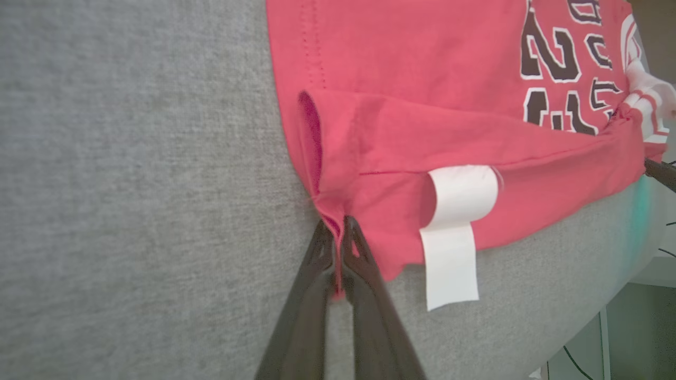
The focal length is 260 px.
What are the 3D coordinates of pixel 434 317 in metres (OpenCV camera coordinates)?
(0.045, 0.054, 0.119)

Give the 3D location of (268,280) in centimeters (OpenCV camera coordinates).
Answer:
(-2.3, 2.6, 8.4)

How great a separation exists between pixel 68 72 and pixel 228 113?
0.040m

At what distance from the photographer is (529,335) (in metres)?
0.165

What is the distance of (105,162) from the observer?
6.5cm

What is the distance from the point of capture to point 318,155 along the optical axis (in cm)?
8.6

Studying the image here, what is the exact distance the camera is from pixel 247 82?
0.080m

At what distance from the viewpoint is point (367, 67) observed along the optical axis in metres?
0.096

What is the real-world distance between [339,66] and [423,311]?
0.107 metres

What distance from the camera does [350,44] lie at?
0.308ft

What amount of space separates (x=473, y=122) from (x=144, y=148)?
0.388ft

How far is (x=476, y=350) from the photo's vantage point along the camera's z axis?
13.8cm

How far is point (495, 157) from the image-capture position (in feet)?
0.386

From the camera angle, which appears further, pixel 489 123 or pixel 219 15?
pixel 489 123

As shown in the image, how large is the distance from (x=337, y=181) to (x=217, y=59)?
0.052m

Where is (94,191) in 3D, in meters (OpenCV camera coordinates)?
(-0.063, -0.003, 0.064)

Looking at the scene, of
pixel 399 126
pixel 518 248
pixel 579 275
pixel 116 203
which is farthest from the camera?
pixel 579 275

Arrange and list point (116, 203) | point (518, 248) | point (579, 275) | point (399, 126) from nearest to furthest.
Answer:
point (116, 203)
point (399, 126)
point (518, 248)
point (579, 275)

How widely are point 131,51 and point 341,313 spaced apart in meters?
0.105

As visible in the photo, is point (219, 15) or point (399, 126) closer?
point (219, 15)

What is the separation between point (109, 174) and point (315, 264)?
0.060m

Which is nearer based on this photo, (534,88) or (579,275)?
(534,88)

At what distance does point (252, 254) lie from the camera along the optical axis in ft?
0.267
